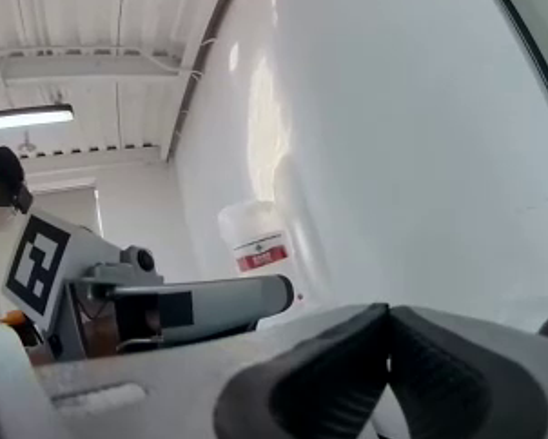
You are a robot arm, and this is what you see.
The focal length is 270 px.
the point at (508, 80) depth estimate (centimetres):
37.1
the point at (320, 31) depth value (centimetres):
88.4
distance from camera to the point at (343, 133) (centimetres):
87.3
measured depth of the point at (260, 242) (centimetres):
115.4
